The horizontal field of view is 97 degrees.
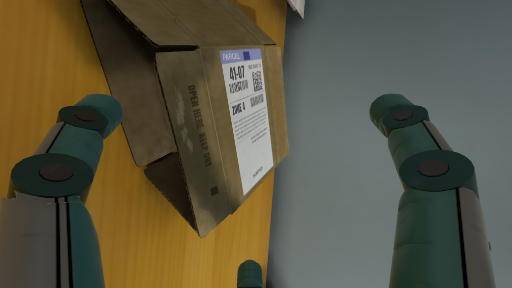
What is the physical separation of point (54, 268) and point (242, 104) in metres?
0.173

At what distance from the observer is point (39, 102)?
5.12 inches

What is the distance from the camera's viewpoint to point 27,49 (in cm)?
12.4

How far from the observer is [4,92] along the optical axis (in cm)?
11.8

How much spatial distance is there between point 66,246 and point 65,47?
0.459 ft

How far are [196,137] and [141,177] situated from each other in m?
0.067

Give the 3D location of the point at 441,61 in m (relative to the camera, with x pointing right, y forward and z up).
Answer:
(0.257, 0.317, 0.114)

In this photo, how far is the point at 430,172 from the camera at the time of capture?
0.068 metres

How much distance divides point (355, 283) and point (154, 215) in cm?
32.9

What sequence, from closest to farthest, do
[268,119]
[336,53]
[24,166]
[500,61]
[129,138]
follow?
1. [24,166]
2. [129,138]
3. [268,119]
4. [500,61]
5. [336,53]

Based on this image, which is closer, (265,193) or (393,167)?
(393,167)

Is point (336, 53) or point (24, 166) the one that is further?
point (336, 53)

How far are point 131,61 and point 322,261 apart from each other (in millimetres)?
392

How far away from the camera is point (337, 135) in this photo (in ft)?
1.246

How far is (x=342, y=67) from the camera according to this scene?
1.250 feet

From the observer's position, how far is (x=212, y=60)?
0.169 metres

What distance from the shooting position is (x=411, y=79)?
333 millimetres

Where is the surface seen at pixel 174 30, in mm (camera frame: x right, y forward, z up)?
(-54, 151, 75)

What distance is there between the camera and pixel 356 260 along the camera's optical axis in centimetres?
35.7

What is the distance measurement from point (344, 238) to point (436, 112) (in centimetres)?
22.9

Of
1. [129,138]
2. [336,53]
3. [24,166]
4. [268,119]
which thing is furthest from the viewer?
[336,53]

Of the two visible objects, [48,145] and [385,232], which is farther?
[385,232]

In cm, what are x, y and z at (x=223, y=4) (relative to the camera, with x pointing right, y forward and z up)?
(-3.5, 24.4, 14.9)
